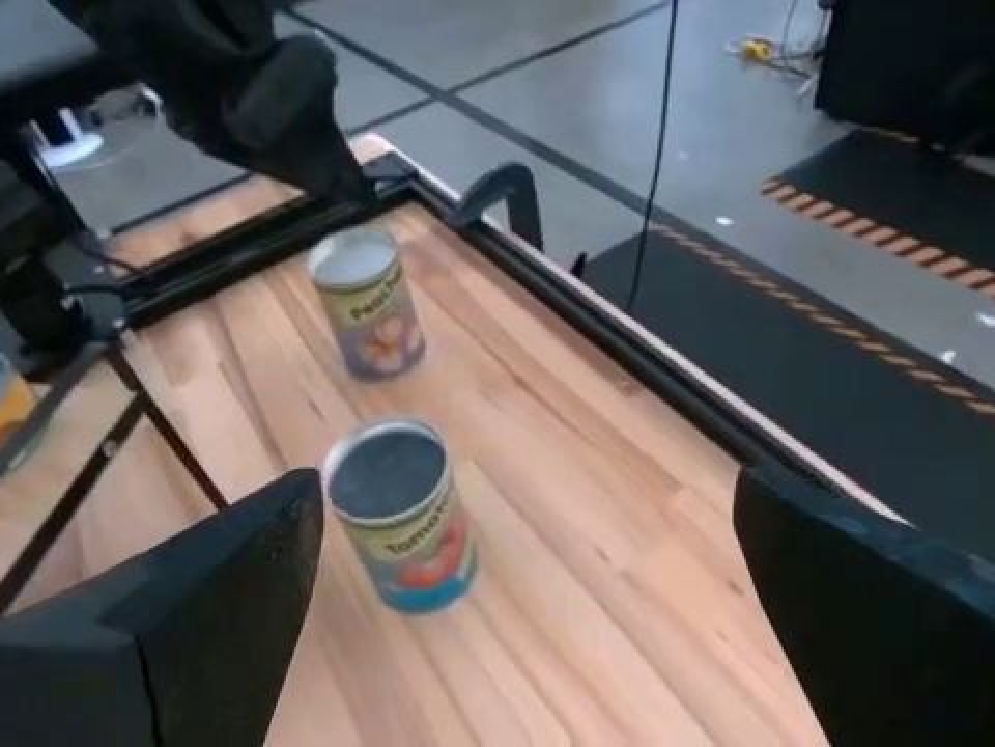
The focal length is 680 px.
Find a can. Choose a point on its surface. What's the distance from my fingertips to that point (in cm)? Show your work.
Where the fingertips would meet: pixel (540, 493), depth ≈ 10.9 cm
Can: pixel (390, 488), depth ≈ 34.1 cm
Forward = object depth − fingertip depth = 34.1 − 10.9 = 23.2 cm
Right of the fingertips ≈ -5.3 cm
Down from the fingertips ≈ 3.7 cm
Total distance = √(forward² + right² + down²) = √(23.2² + (-5.3)² + 3.7²) = 24.1 cm
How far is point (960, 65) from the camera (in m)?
1.910
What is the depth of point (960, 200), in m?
1.872
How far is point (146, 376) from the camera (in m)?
0.579
